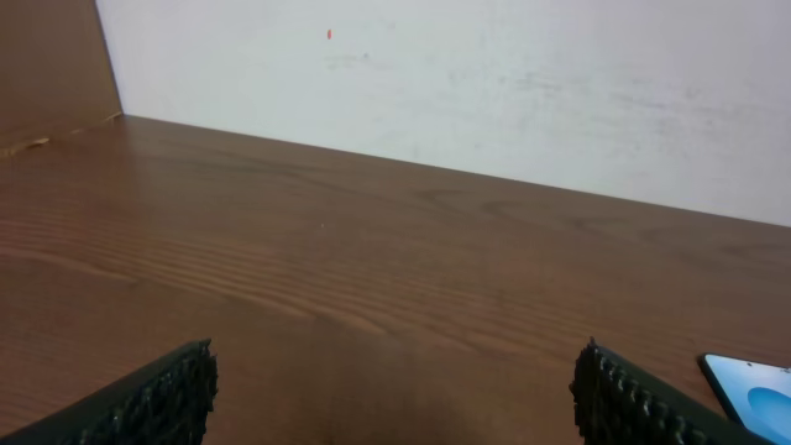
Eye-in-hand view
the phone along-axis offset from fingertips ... 15.1 cm
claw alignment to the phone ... right 27.3 cm and down 17.6 cm
